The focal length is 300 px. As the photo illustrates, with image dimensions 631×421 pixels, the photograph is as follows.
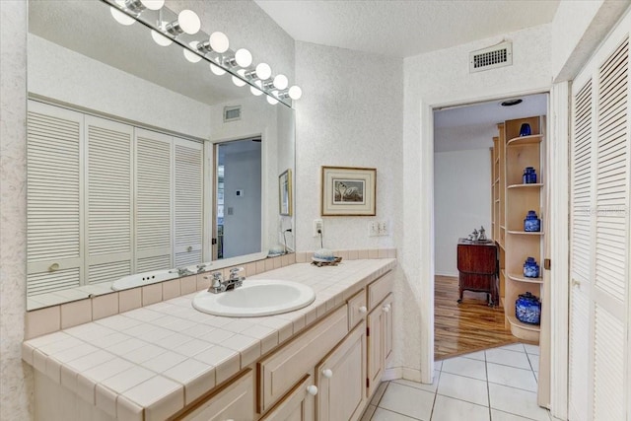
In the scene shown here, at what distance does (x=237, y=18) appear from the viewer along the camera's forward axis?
1.62 meters

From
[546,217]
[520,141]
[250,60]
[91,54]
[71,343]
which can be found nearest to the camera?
[71,343]

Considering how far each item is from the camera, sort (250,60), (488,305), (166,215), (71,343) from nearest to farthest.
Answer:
1. (71,343)
2. (166,215)
3. (250,60)
4. (488,305)

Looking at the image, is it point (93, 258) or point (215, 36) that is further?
point (215, 36)

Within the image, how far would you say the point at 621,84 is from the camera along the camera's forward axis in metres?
1.15

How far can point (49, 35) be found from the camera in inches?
36.9

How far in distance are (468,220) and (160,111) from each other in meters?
5.18

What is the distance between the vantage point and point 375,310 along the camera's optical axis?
5.84 ft

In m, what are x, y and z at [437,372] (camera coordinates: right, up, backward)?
(0.91, -1.20, -2.26)

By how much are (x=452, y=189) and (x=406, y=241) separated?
3.70 m

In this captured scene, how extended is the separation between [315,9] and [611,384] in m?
2.22

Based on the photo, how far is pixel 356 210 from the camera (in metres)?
2.13

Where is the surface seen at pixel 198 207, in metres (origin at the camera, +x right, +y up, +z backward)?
(-0.55, 0.01, -1.43)

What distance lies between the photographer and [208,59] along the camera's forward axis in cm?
145

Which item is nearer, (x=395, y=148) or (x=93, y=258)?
(x=93, y=258)

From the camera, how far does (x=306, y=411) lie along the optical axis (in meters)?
1.08

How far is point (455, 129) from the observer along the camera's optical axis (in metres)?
4.11

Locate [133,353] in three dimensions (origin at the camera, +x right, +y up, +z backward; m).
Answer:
(-0.46, -0.36, -0.77)

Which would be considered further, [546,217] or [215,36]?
[546,217]

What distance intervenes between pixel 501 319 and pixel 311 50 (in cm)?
330

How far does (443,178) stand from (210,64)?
15.9 feet

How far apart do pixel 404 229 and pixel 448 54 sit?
123 cm

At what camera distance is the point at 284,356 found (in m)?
0.96
